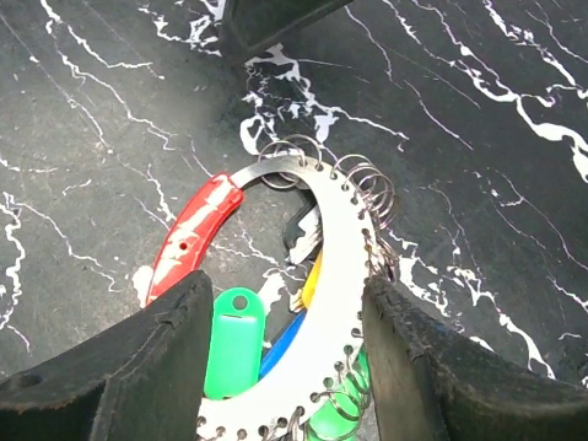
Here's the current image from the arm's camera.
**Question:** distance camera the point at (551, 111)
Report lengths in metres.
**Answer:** 0.322 metres.

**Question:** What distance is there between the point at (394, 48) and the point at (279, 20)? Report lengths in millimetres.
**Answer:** 116 millimetres.

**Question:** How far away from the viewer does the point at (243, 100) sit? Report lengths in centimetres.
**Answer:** 27.0 centimetres.

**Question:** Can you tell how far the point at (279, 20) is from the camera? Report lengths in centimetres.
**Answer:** 21.2 centimetres.

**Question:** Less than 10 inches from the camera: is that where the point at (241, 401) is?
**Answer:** Yes.

